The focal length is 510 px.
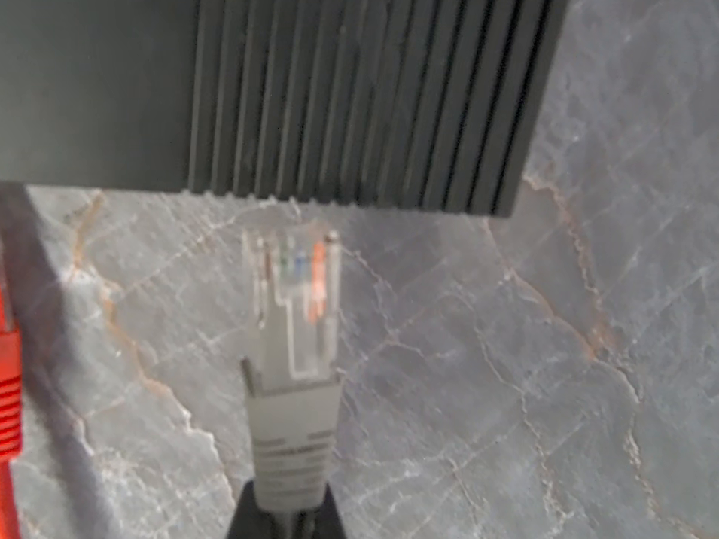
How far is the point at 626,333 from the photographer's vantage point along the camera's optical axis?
145 mm

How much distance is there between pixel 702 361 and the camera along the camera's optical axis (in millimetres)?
160

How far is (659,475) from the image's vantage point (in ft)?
0.575

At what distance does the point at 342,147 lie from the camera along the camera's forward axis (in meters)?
0.070

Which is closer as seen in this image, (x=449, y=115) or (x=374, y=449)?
(x=449, y=115)

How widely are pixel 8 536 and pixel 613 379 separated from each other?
0.480ft

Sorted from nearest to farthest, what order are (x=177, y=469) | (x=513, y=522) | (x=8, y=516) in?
(x=8, y=516) → (x=177, y=469) → (x=513, y=522)

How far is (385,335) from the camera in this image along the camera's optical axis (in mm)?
120

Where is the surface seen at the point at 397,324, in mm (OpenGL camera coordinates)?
(8, -11, -120)

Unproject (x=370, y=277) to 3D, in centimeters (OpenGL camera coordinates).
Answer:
(0.2, -0.1, -11.3)

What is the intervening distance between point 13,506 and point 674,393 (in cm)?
16.7

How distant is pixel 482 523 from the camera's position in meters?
0.158

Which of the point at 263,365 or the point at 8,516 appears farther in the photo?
the point at 8,516

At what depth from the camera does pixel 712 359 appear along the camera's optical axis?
0.161m

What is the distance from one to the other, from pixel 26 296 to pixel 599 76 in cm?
12.2

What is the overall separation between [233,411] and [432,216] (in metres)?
0.060

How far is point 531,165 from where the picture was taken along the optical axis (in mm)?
115

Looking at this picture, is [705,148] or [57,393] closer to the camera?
[57,393]

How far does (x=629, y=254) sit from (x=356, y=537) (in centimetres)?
9.6

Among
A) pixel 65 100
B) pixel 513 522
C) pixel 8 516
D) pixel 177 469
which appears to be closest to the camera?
pixel 65 100

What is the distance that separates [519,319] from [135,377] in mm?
89

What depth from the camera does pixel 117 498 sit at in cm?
11.4

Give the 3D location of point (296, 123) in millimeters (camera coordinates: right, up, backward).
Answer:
(-9, 18, -66)
